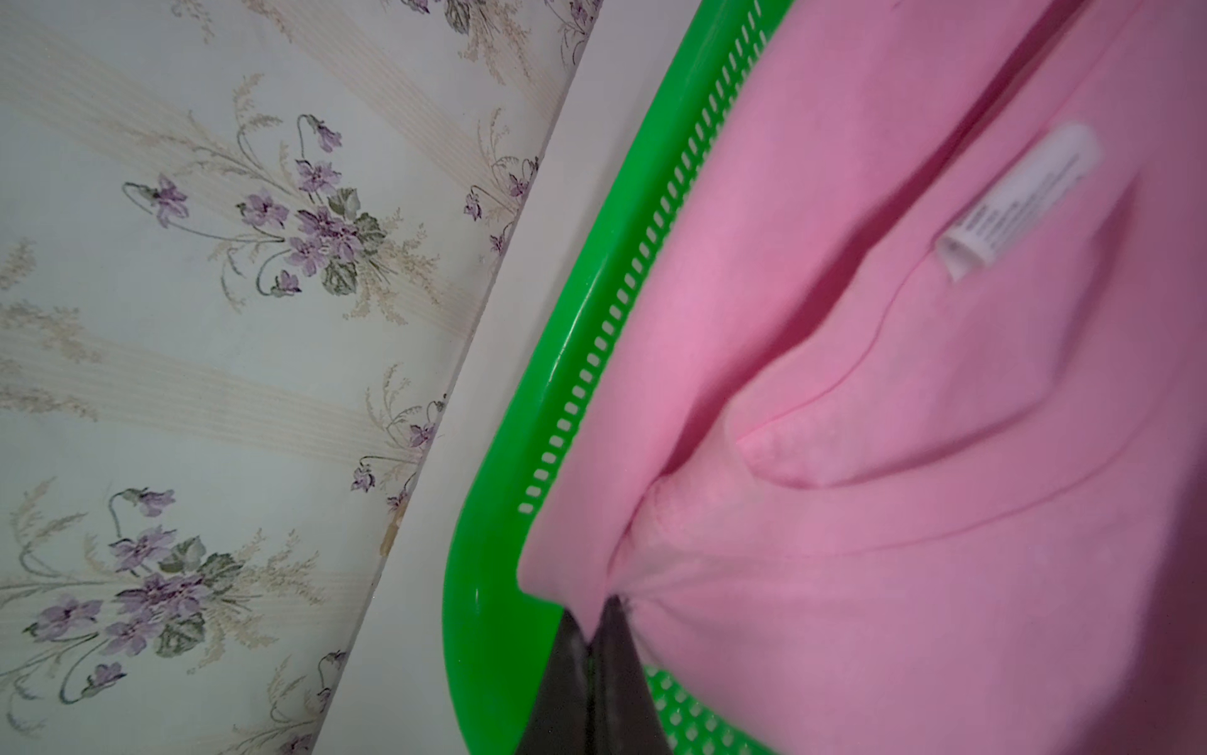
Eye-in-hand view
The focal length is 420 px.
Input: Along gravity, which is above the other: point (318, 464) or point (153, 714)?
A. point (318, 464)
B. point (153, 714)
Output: B
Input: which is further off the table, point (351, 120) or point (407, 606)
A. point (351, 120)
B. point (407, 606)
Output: A
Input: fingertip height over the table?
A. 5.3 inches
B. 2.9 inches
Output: A
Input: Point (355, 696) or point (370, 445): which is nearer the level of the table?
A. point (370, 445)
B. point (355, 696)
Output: B
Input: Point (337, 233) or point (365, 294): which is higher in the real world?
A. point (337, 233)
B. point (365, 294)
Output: A
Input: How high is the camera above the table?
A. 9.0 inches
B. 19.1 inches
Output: A
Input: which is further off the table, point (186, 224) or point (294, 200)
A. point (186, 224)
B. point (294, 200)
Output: A
